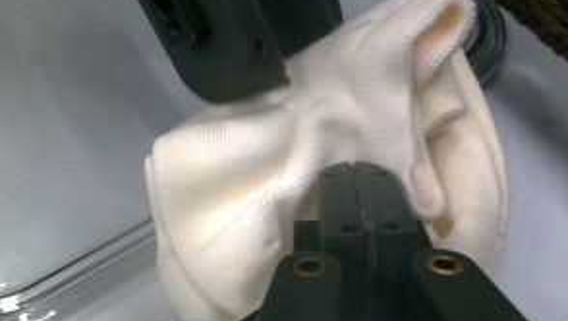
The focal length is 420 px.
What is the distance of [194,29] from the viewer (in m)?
0.093

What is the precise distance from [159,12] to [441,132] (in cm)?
6.7

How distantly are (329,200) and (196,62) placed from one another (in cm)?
4.6

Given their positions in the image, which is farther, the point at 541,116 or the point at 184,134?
the point at 541,116

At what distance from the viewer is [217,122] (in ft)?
0.306

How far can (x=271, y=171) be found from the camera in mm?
91

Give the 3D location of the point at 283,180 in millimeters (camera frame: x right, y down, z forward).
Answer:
(0, 4, 90)

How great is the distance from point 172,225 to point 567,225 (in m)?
0.104

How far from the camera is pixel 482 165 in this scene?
88 millimetres

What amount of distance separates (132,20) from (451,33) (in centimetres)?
13.0

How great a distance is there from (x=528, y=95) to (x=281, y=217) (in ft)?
0.318

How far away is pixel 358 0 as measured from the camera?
0.528ft

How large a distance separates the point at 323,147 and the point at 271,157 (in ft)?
0.039

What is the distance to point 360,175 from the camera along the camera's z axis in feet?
0.283

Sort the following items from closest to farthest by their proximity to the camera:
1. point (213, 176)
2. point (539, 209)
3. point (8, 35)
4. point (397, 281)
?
point (397, 281) → point (213, 176) → point (539, 209) → point (8, 35)

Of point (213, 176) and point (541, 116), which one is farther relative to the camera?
point (541, 116)

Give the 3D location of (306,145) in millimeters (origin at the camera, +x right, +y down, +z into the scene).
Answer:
(5, -3, 93)

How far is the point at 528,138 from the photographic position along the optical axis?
0.407ft

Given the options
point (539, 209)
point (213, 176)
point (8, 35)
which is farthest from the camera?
point (8, 35)

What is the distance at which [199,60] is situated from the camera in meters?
0.098

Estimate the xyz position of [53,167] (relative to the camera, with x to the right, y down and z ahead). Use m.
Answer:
(-0.075, 0.002, 0.143)

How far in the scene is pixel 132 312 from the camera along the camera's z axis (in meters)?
0.116

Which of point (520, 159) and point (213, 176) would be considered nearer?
point (213, 176)
